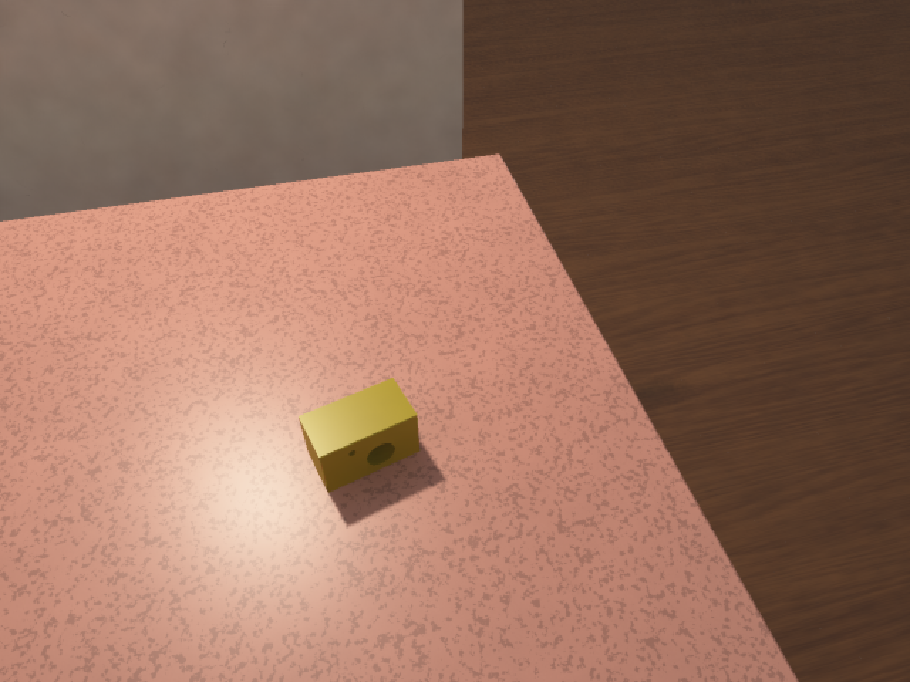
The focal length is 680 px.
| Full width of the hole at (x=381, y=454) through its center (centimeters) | 1.8 centimeters |
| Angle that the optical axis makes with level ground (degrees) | 46 degrees |
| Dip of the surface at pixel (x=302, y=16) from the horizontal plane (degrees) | 90 degrees |
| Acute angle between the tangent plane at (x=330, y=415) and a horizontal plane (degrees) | 0 degrees |
